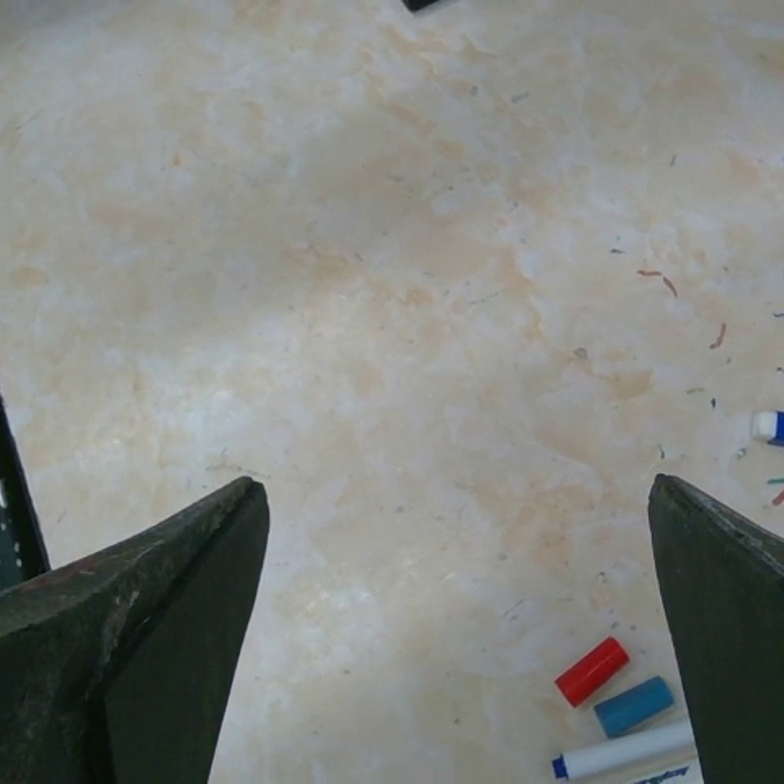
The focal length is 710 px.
1. Would a small leftward step of the gripper, as seen by the wrist camera, shrink its side-to-side gap to the blue cap seen at (647, 698)?
(A) yes
(B) no
B
2. With pixel columns counted from the left edge, is the red cap seen at (590, 673)'s column minus the centre column negative or positive?
(A) positive
(B) negative
A
3. Pushed sideways the short way to the frame's border, which border does the red cap seen at (590, 673) hit, right or left?
(A) right
(B) left
A
4. Which side of the blue cap seen at (647, 698) is its near side to the gripper, right or left, as the camera sees it?
(A) right
(B) left
B
